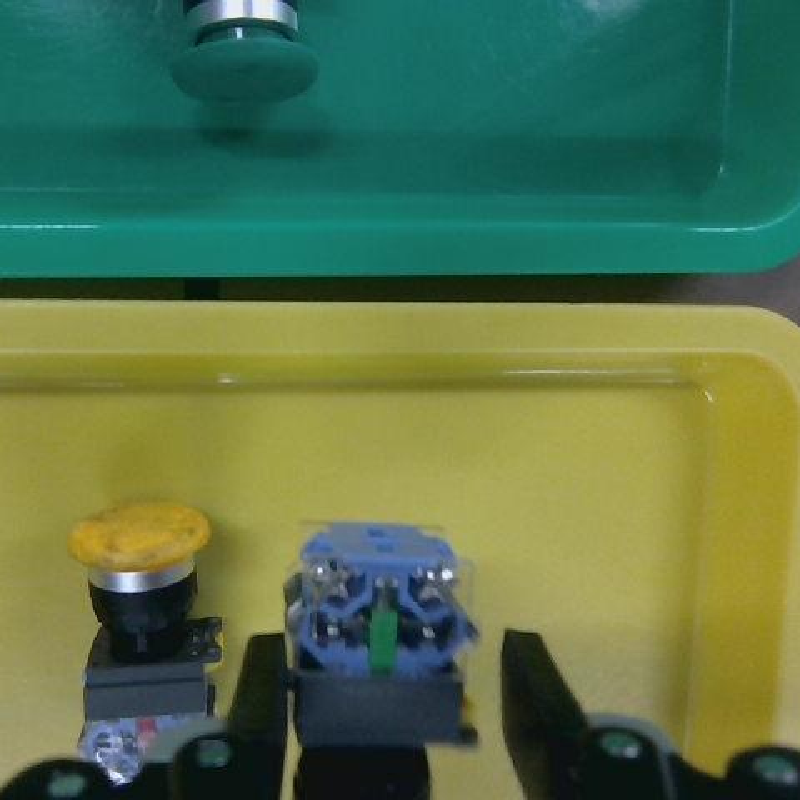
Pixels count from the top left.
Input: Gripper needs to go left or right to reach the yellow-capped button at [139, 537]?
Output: Left.
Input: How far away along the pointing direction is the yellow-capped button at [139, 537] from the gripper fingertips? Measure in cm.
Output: 4.7 centimetres.
